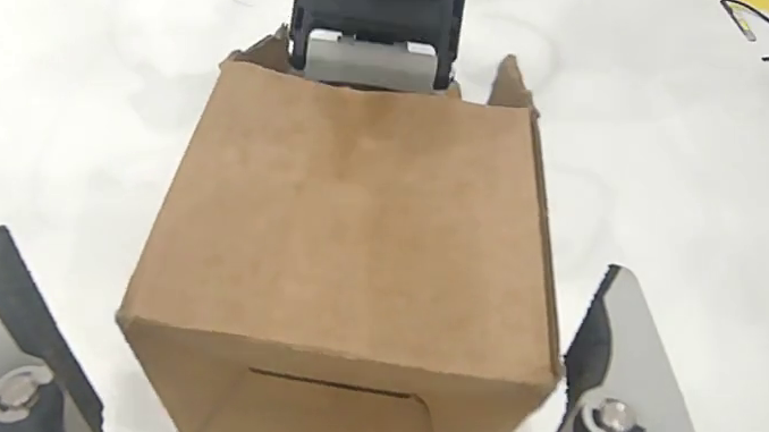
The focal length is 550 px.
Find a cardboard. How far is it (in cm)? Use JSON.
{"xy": [339, 295], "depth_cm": 9.8}
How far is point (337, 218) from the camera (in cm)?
10.4
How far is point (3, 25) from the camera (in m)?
0.286
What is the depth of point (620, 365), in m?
0.093
